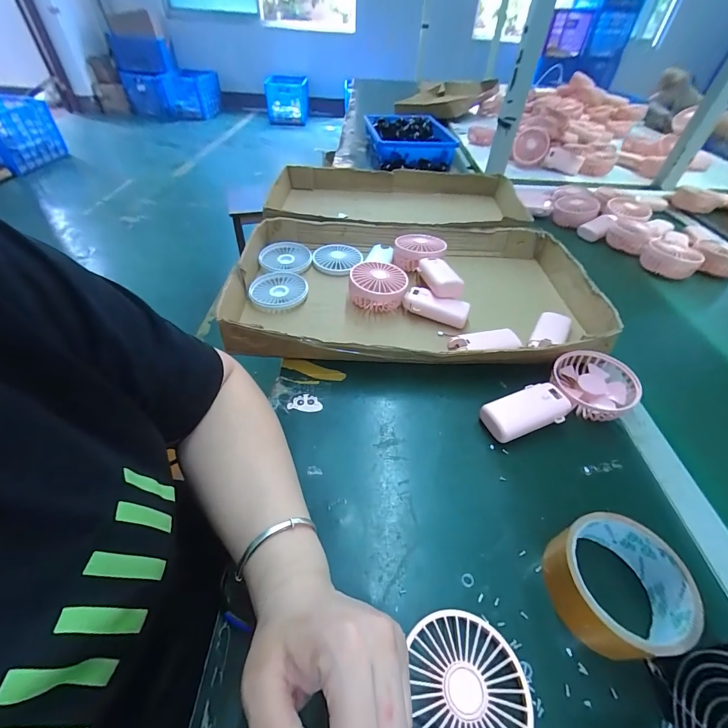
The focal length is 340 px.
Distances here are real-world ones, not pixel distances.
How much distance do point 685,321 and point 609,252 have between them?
19.9 centimetres

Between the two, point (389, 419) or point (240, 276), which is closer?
point (389, 419)

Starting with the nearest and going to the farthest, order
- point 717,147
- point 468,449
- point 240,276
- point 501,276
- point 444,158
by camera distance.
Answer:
point 468,449 → point 240,276 → point 501,276 → point 444,158 → point 717,147

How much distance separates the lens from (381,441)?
1.230ft

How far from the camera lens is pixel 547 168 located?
0.942m

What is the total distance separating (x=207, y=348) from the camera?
335 mm

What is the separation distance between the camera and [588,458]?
0.365 m

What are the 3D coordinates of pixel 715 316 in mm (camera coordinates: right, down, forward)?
(616, -83, 603)

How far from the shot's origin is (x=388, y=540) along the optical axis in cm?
30.5

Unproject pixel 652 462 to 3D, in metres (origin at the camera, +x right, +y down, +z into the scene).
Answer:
(0.302, 0.104, 0.360)

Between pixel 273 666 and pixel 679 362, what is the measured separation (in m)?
0.784

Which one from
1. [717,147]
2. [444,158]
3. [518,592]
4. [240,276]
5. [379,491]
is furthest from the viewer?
[717,147]

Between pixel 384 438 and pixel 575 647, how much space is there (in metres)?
0.223

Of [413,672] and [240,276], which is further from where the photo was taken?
[240,276]

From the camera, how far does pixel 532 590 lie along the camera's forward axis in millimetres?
282

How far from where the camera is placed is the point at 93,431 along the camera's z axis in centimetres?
19.8

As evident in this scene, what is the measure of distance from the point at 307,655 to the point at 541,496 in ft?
0.866

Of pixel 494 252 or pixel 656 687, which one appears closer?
pixel 656 687

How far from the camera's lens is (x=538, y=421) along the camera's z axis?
1.225ft

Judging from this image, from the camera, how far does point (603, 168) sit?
916 mm

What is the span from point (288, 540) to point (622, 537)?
27.5 centimetres

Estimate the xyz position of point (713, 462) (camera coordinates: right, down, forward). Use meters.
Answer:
(0.588, 0.165, 0.578)

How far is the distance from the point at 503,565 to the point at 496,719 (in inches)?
3.87
